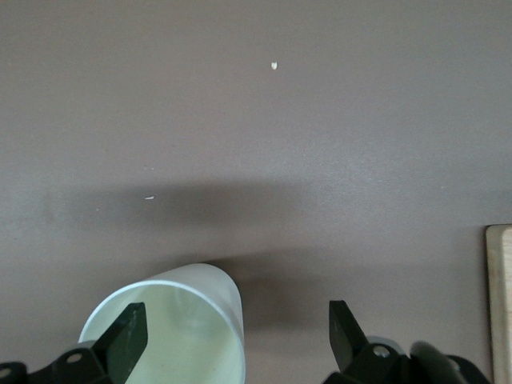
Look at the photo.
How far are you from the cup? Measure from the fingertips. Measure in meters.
0.064
